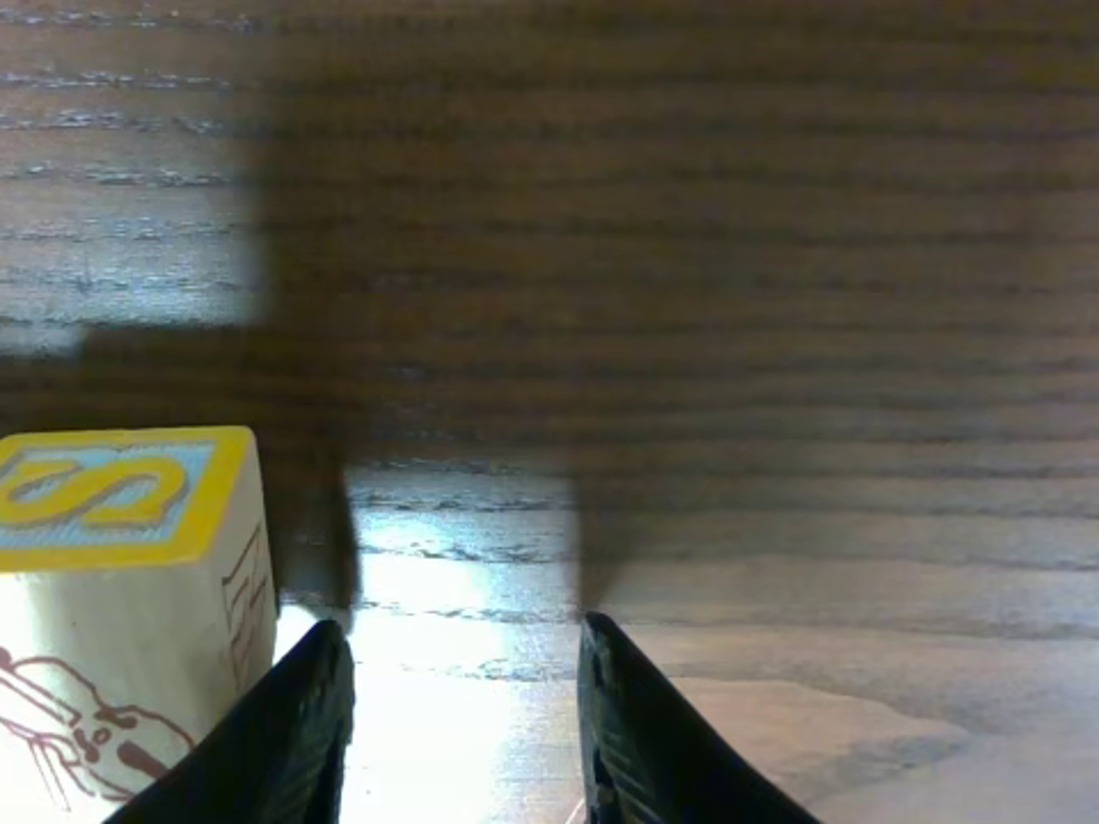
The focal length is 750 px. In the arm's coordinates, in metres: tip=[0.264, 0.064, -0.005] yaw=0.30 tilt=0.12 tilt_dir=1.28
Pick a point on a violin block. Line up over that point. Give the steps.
Violin block: at (69, 591)
Where the gripper would land: (441, 638)
Gap right in the picture ≈ -0.036 m
Gap up in the picture ≈ 0.027 m
Picture right, in the arm's axes = (cos(yaw), sin(yaw)) = (cos(0.30), sin(0.30)) = (0.955, 0.296)
Picture up, in the arm's axes = (-sin(yaw), cos(yaw)) = (-0.296, 0.955)
Move = gap right * picture right + gap up * picture up = -0.036 * (0.955, 0.296) + 0.027 * (-0.296, 0.955) = (-0.042, 0.015) m
Goal = tip + move = (0.264, 0.064) + (-0.042, 0.015) = (0.222, 0.079) m
Length of the move = sqrt((-0.042)^2 + 0.015^2) = 0.045 m
Lined up before moving (within 0.02 m)? 0.045 >= 0.02, so no
